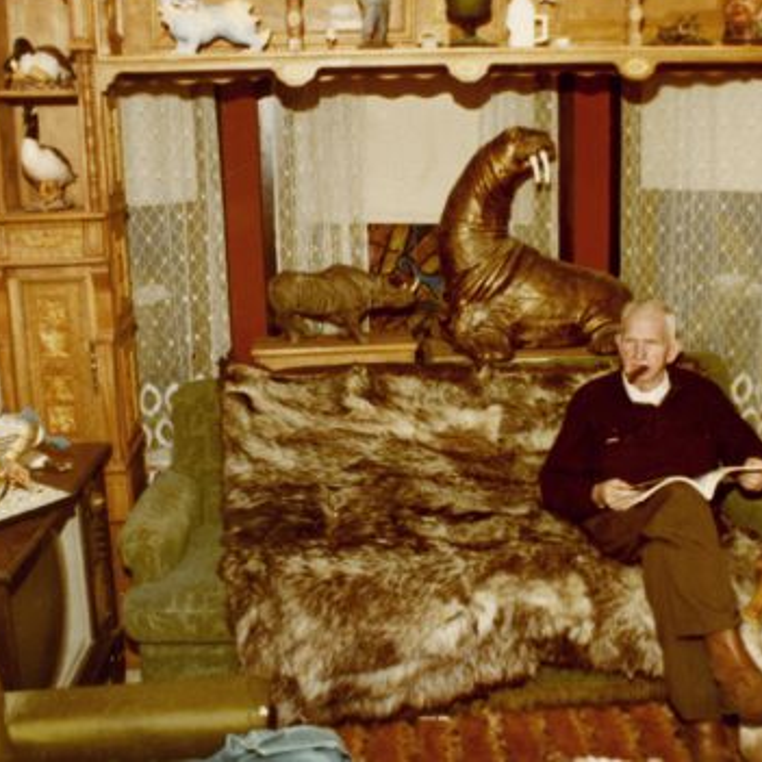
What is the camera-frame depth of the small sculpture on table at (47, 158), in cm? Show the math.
Edge pixels: (22, 114), (69, 204)
Real size parallel to the image plane ~ 35.2 cm
Apparent size = sqrt((69 - 22)**2 + (204 - 114)**2) = 102 px
Focal length ~ 1050 px
Distance = focal length * real size / apparent size = 1050 * 35.2 / 102 = 362.4 cm
